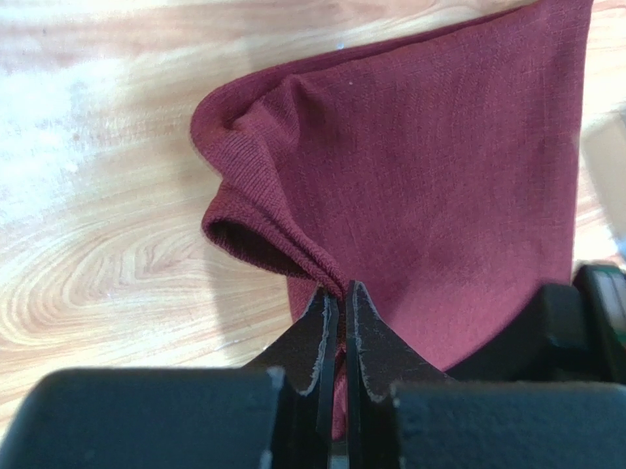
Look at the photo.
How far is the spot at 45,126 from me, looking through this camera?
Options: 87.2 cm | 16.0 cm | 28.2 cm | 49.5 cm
16.0 cm
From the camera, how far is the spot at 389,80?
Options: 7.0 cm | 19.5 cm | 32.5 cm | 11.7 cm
19.5 cm
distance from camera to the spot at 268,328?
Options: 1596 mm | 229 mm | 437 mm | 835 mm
229 mm
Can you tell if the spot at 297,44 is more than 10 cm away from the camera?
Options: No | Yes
Yes
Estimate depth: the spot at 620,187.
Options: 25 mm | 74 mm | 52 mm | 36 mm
74 mm
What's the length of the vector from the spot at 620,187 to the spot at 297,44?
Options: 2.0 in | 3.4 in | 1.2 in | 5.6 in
5.6 in
